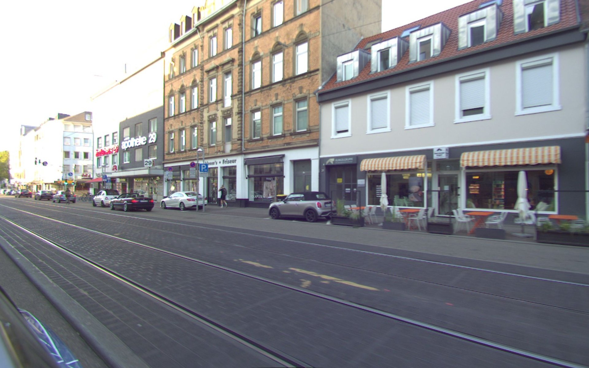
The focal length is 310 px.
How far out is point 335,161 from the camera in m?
18.5

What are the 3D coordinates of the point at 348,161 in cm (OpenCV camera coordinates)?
(342, -125, 1790)

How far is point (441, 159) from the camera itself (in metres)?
15.5

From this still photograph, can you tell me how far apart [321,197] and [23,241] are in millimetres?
11375

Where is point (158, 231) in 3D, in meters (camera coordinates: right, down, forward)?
(-4.46, 1.59, 10.39)

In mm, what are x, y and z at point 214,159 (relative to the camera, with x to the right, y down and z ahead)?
(-6620, -2013, 26807)

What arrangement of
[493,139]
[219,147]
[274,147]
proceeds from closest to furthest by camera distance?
[493,139]
[274,147]
[219,147]

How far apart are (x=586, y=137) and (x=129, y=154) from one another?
140 feet

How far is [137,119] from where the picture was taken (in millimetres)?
38199

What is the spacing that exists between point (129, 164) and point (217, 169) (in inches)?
726

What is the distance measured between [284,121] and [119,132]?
1224 inches

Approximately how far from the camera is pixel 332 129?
18.9 m

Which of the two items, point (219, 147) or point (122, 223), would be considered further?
point (219, 147)

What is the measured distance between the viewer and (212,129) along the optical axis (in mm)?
27445

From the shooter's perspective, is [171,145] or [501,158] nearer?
[501,158]

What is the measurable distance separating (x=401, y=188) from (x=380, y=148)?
5.71 m

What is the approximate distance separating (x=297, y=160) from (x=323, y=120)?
331cm

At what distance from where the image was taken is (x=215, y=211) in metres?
21.9

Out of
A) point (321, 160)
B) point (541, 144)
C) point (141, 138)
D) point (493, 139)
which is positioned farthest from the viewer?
point (141, 138)

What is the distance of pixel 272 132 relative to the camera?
22.6m

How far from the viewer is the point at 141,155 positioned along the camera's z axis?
37207 millimetres

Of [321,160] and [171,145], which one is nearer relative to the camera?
[321,160]

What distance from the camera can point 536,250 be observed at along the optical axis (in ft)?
25.2
